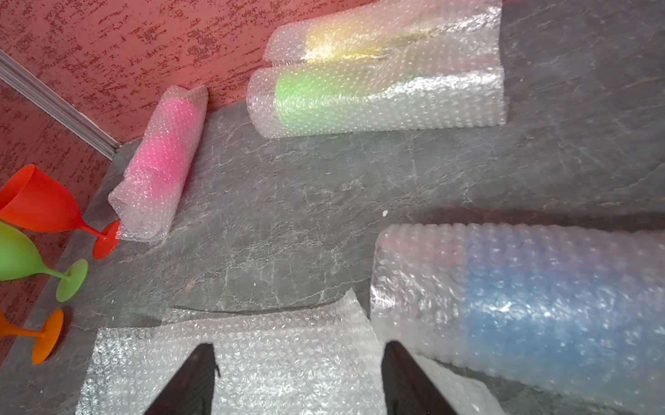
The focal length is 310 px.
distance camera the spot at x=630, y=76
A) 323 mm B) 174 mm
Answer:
A) 323 mm
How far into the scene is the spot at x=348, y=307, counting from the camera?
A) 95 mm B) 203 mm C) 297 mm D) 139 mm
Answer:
C) 297 mm
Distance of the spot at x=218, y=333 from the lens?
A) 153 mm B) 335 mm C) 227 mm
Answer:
B) 335 mm
